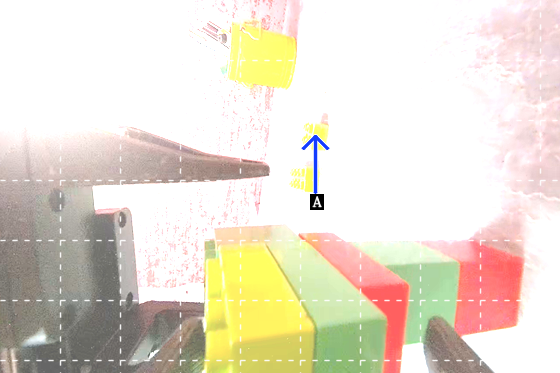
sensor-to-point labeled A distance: 368 millimetres
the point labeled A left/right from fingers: Right: 3 millimetres
